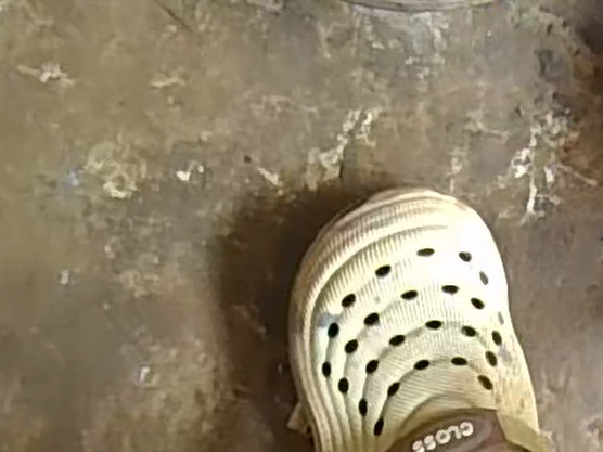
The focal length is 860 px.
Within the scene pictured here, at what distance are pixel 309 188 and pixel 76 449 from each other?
0.667ft

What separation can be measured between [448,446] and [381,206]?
0.395 feet

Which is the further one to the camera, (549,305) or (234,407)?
(234,407)

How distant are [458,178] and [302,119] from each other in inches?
3.71

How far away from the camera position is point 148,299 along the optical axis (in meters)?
0.53

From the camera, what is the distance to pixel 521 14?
1.532 ft

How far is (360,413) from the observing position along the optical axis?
444 mm

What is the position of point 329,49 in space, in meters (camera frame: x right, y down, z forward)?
(0.018, -0.100, 0.492)

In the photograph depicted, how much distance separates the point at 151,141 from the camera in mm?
520

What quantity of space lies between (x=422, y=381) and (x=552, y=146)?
0.15 metres

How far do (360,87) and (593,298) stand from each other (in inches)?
7.05

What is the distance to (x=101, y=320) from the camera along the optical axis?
538 mm

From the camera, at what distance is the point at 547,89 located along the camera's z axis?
467 mm

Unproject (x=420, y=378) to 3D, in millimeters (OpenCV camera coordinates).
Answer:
(61, 76, 435)

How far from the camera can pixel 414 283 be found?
43.2cm

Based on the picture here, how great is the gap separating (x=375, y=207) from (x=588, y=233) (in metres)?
0.13

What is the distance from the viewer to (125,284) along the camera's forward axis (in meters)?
0.53

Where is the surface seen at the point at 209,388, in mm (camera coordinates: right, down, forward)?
(-47, 92, 529)

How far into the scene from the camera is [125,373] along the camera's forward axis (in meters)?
0.54
